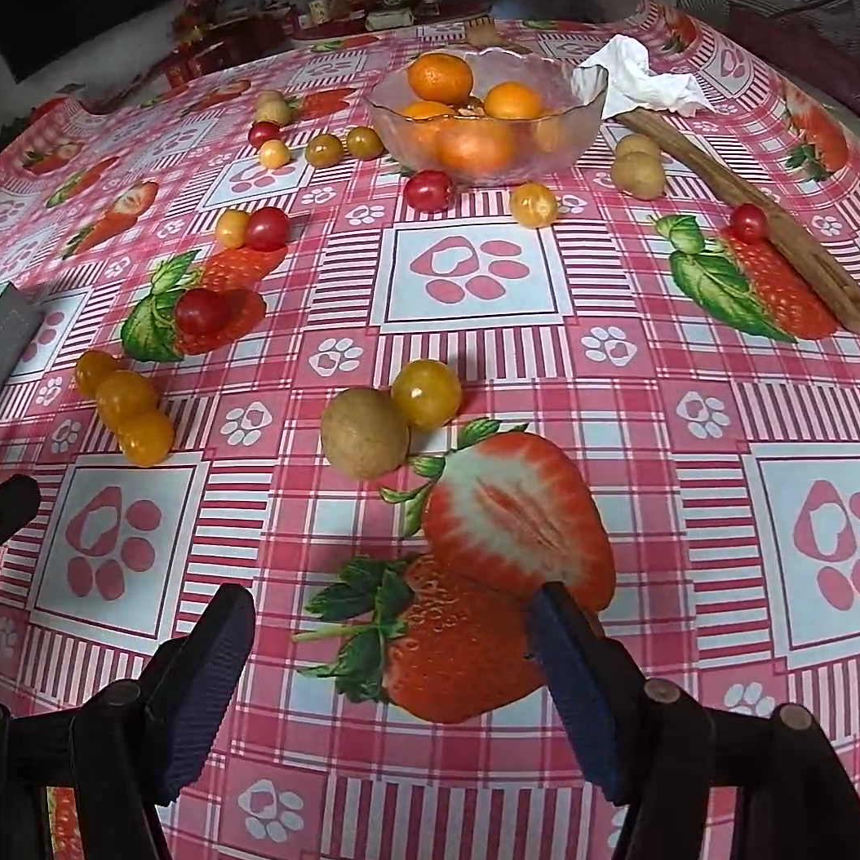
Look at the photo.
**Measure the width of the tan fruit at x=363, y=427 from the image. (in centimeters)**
About 2.4 centimeters.

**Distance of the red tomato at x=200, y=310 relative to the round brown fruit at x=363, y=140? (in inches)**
About 5.8 inches.

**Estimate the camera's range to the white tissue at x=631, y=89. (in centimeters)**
About 23.2 centimeters.

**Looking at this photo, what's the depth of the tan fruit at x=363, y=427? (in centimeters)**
About 13.8 centimeters.

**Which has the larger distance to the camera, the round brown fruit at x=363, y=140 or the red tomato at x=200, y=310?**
The round brown fruit.

